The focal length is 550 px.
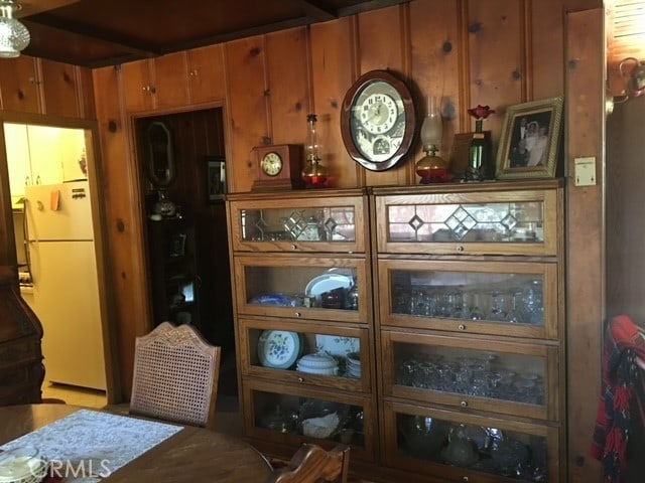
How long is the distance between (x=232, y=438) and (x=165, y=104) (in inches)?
102

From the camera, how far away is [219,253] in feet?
16.8

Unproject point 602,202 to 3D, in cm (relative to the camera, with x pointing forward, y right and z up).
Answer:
(218, 110, 15)

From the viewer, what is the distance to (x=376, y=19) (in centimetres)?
290

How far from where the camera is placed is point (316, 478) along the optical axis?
3.05ft

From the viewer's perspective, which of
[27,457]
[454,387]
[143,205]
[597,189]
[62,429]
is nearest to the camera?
[27,457]

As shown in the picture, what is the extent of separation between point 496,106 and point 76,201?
3.05m

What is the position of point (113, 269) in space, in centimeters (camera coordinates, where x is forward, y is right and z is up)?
(400, -151, -20)

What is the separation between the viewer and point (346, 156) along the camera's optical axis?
3.04m

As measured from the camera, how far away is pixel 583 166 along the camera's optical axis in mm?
2184

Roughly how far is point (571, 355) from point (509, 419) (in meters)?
0.39

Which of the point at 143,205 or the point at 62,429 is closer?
the point at 62,429

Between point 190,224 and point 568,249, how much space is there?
10.4ft

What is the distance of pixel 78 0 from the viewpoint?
2146mm

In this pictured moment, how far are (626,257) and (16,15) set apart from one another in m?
3.04

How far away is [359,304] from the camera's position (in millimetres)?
2697

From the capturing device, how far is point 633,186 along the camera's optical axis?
2.66m

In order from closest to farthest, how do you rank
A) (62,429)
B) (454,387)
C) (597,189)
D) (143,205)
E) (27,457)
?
(27,457)
(62,429)
(597,189)
(454,387)
(143,205)

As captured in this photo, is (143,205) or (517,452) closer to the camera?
(517,452)

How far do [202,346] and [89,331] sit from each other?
2568mm

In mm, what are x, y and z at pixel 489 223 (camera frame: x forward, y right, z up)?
(2443, 736, 78)

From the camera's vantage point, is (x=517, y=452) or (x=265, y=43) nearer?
(x=517, y=452)

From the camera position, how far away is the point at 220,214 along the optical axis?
5.09m
